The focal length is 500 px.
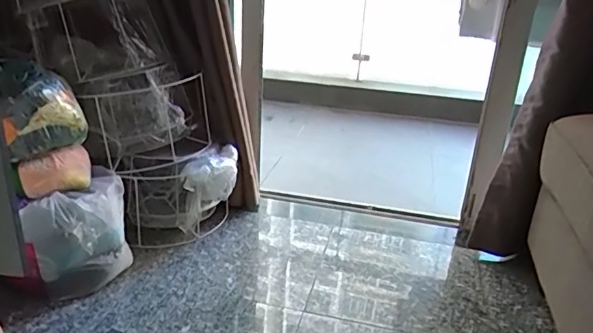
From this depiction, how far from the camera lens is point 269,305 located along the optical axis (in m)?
1.095

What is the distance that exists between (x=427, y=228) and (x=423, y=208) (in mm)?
124

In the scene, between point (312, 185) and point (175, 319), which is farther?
point (312, 185)

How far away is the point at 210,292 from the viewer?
1130 millimetres

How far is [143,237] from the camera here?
1289 millimetres

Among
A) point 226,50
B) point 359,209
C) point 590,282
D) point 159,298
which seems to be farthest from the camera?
point 359,209

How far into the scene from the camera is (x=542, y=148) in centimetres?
114.6

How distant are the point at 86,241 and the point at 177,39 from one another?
558mm

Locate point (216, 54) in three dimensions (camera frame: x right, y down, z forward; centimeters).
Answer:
(-20.0, -28.0, 125.5)

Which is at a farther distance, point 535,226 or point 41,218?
point 535,226

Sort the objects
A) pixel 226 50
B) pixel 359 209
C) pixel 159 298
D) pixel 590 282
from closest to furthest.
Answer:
pixel 590 282
pixel 159 298
pixel 226 50
pixel 359 209

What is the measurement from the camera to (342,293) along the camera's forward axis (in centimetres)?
116.3

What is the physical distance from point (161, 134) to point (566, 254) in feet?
3.116

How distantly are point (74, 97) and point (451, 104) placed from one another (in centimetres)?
175.2

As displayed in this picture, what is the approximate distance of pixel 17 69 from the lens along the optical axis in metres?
0.990

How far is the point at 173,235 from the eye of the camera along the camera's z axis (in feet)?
4.291

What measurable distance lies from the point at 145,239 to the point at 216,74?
1.517ft

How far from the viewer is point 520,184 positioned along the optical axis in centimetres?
121.8

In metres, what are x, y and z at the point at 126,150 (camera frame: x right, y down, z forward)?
(-0.409, -0.039, 1.202)

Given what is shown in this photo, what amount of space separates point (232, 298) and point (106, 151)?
0.448 metres

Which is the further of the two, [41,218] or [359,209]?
[359,209]

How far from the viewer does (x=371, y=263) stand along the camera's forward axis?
1.274 metres

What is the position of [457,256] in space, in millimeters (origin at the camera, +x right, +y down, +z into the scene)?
(424, 238, 1326)
